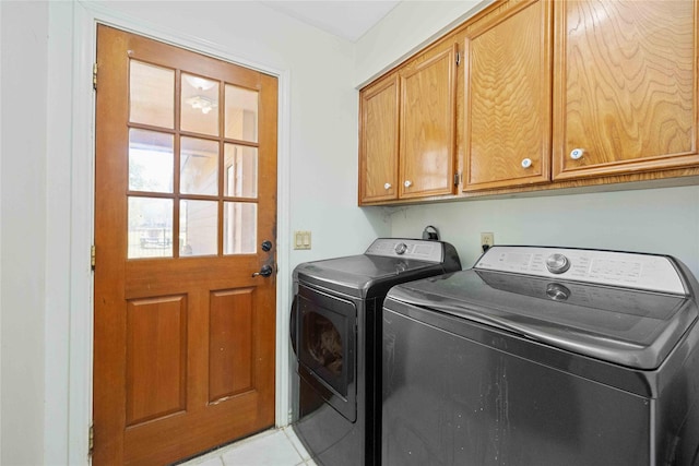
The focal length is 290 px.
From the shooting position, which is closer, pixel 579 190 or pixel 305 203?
pixel 579 190

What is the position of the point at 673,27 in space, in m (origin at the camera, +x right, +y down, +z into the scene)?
(0.92, -0.58, 0.83)

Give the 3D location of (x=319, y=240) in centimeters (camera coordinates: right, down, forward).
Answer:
(-20, 5, 191)

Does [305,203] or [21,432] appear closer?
[21,432]

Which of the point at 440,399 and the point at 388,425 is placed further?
the point at 388,425

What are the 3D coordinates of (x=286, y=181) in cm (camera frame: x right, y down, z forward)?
(-38, -31, 177)

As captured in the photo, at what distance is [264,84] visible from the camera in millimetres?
1714

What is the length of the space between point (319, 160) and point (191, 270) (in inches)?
38.9

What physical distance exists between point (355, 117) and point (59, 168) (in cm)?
160

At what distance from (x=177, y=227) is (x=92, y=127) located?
1.79 feet

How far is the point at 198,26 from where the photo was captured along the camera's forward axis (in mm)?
1516

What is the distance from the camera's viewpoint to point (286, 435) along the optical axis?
1699mm

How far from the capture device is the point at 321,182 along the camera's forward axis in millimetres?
1915

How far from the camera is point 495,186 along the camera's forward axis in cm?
125

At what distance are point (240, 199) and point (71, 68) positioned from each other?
866 mm

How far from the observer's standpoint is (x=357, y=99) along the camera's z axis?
2.07m

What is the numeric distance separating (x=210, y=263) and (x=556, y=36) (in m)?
1.80

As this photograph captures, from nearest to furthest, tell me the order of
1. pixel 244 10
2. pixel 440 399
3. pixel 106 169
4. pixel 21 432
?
1. pixel 440 399
2. pixel 21 432
3. pixel 106 169
4. pixel 244 10

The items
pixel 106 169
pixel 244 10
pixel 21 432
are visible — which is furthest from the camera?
pixel 244 10

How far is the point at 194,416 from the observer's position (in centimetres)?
153

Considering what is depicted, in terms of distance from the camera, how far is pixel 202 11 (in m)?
1.52

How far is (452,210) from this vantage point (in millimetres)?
1832

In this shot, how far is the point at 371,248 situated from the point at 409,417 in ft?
3.85
